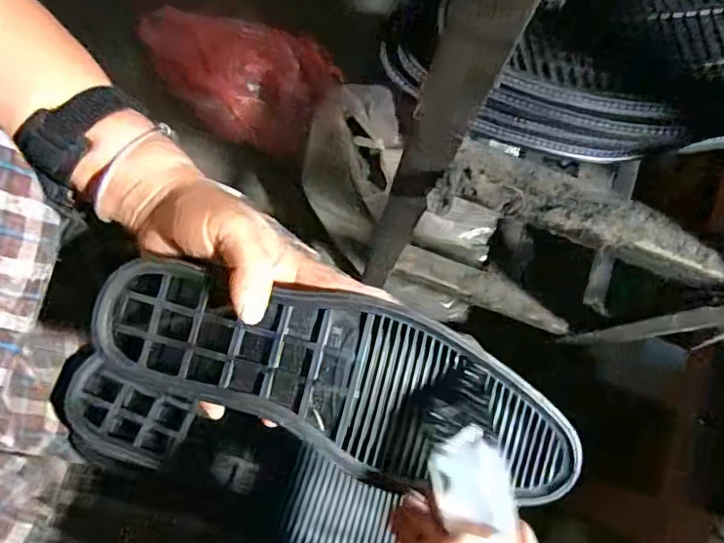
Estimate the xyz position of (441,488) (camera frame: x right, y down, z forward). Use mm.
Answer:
(40, 109, 273)

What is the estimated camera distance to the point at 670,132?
0.256 metres

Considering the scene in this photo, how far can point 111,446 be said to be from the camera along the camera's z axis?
36.4 cm

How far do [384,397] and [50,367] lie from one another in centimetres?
23.3

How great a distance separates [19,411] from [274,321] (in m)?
0.192

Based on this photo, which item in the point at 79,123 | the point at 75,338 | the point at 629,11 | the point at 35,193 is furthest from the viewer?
the point at 75,338

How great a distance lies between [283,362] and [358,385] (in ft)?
0.145

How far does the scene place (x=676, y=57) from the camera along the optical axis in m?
0.253

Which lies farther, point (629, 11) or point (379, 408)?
point (379, 408)

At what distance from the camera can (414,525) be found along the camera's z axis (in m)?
0.282

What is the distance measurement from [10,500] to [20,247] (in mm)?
157

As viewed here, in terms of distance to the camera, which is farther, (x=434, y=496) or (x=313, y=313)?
(x=313, y=313)

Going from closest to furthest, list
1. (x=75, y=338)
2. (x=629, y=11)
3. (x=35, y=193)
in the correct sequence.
(x=629, y=11) → (x=35, y=193) → (x=75, y=338)

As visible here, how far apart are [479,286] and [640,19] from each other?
290 mm

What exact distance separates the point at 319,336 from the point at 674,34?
0.235 m

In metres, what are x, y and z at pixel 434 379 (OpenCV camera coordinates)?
(0.041, 0.061, 0.307)

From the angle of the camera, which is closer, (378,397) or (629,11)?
(629,11)

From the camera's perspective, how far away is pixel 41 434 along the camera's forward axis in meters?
0.369

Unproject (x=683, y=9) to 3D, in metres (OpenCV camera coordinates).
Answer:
(0.153, -0.125, 0.254)

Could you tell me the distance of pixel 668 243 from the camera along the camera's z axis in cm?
29.3

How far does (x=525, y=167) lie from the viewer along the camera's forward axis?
0.981ft

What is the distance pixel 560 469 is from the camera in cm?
30.9

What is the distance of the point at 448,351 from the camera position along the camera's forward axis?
306mm
